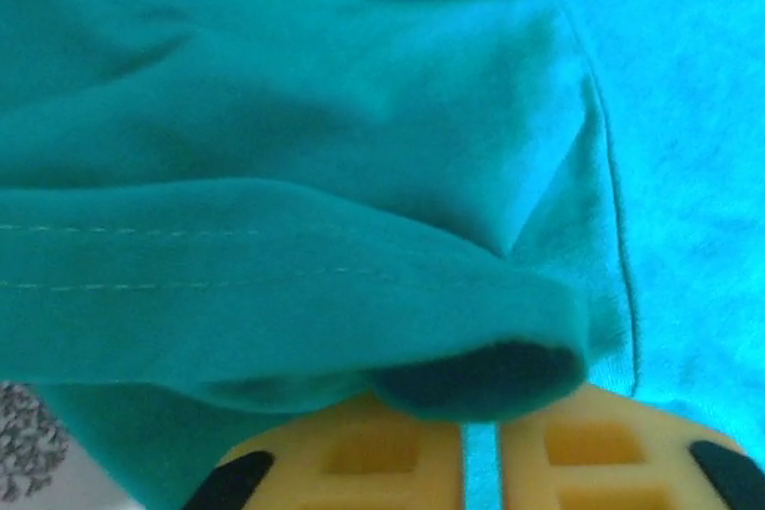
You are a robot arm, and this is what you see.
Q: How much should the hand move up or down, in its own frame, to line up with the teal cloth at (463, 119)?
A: up 0.035 m
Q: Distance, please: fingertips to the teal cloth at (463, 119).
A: about 0.046 m
